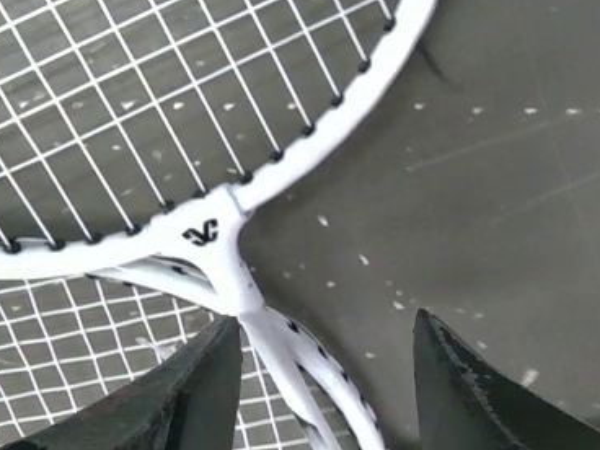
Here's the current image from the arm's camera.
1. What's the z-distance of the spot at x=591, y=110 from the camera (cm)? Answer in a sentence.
The camera sees the spot at x=591, y=110 at a depth of 15.5 cm.
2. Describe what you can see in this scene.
White rackets with white strings lie overlapping on a dark grey surface, which is scuffed and dotted with small pale specks. Two black gripper fingers reach in from the bottom edge of the view.
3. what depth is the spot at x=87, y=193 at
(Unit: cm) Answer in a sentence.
In camera coordinates, the spot at x=87, y=193 has a depth of 16.0 cm.
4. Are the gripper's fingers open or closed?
The gripper's fingers are open, with a gap between them.
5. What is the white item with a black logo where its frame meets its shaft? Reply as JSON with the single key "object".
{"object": "racket"}
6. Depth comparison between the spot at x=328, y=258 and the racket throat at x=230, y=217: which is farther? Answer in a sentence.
Measured from the camera, the farther of the spot at x=328, y=258 and the racket throat at x=230, y=217 is the spot at x=328, y=258.
